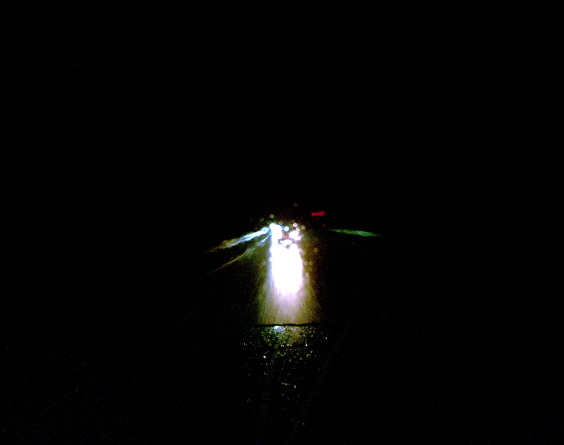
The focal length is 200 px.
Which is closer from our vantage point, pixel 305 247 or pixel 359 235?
pixel 305 247

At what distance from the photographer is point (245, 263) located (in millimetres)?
8787

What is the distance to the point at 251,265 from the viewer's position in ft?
27.2

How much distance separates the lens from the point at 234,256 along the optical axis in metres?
10.7

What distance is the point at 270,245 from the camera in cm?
1561

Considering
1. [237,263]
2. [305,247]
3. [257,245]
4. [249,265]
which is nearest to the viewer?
[249,265]

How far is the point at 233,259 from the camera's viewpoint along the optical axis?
9.90 m

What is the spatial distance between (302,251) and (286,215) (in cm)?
626

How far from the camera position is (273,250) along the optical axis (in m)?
12.7

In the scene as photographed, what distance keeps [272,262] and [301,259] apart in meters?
1.41

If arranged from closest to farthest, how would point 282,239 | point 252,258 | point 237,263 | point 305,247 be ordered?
1. point 237,263
2. point 252,258
3. point 305,247
4. point 282,239

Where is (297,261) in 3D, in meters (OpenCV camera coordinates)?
(0.65, 1.65, 8.98)

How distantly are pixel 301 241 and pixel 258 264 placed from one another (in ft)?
32.9

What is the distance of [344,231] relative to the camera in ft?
70.1

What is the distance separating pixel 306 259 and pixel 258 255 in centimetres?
300

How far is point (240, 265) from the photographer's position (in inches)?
332

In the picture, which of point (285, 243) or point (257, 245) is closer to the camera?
point (257, 245)

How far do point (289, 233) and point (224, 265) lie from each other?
9917mm

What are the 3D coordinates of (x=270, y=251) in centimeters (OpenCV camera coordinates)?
(-81, 167, 1237)

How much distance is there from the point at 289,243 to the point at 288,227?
1.35m

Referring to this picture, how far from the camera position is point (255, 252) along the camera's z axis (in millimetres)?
12002

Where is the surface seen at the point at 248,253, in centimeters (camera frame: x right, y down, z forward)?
(-202, 168, 1151)

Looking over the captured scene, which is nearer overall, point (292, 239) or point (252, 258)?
point (252, 258)
